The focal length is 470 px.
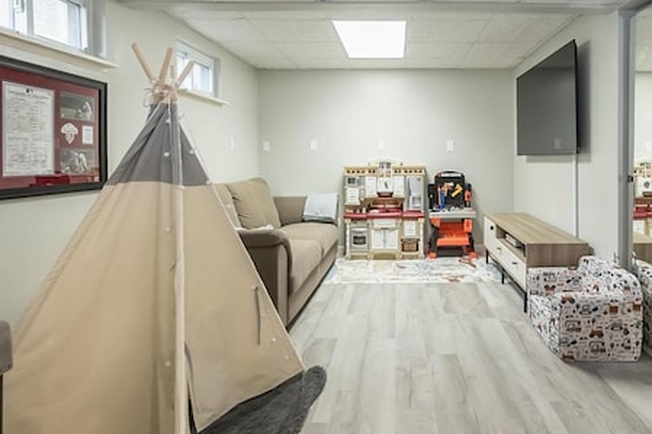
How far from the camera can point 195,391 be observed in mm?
2280

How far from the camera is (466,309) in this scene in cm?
380

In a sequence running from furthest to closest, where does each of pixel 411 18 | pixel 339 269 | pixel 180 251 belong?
pixel 339 269, pixel 411 18, pixel 180 251

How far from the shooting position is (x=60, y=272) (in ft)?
6.49

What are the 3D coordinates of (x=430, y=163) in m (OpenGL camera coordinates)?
(1.39, 0.71, -6.06)

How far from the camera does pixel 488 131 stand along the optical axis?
5939 millimetres

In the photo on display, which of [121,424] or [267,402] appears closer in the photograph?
[121,424]

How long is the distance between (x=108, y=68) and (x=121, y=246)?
1.55 meters

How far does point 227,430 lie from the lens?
7.55 ft

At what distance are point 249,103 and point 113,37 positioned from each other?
9.12 feet

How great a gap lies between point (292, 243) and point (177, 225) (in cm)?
220

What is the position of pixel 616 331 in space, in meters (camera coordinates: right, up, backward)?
(1.79, -0.71, -2.74)

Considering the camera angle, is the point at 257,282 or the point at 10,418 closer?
the point at 10,418

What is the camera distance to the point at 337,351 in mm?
3112

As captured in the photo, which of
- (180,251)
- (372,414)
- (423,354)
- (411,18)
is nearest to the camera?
(180,251)

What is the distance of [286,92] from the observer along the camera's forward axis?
6.17 meters

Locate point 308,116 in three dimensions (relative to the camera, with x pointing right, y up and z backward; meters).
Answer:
(-0.21, 1.33, -6.17)

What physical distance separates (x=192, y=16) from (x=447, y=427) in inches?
136

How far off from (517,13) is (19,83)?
3123 mm

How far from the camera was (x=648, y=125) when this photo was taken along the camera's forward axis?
280cm

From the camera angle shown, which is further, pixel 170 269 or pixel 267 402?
pixel 267 402

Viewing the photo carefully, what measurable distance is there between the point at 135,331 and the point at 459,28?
3.53 meters

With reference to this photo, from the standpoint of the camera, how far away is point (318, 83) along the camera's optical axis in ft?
20.0
